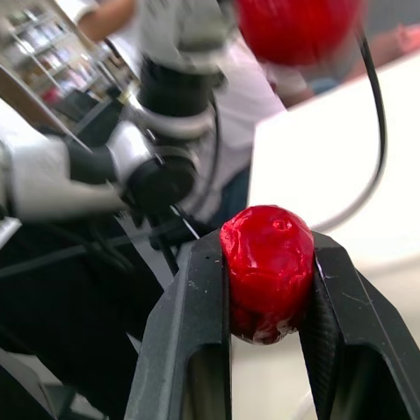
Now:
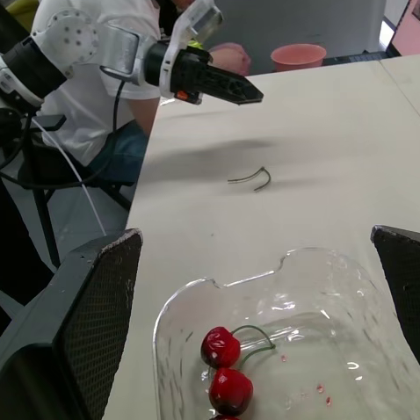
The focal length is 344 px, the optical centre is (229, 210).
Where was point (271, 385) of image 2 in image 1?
out of view
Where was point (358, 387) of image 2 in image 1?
out of view
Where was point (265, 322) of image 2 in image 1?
out of view
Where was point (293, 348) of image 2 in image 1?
out of view
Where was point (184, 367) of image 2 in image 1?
out of view
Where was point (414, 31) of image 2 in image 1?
out of view
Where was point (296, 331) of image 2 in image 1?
out of view
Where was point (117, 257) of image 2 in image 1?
on the gripper
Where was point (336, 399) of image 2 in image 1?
out of view
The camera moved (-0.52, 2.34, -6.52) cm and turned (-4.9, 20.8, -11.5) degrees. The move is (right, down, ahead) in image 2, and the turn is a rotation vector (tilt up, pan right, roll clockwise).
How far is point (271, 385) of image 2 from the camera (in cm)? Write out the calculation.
In image 1: out of view, so can't triangulate
Depth ≈ 26.1 cm
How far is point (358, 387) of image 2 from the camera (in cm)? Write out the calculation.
In image 1: out of view, so can't triangulate
Depth ≈ 24.8 cm
